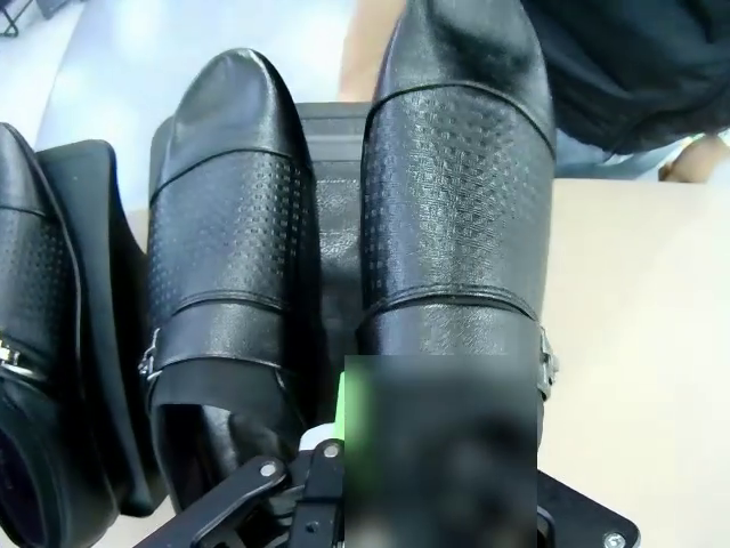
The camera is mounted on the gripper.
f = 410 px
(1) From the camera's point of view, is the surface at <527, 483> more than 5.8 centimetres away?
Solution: Yep.
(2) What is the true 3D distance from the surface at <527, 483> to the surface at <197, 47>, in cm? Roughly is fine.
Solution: About 175 centimetres.
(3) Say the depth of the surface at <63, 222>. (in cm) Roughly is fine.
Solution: Roughly 20 centimetres from the viewpoint.
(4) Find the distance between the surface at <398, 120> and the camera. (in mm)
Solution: Depth: 131 millimetres.
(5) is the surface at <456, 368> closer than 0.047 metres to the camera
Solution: Nope.
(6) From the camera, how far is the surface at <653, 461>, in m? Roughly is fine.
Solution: The camera is 0.31 metres from the surface at <653, 461>.
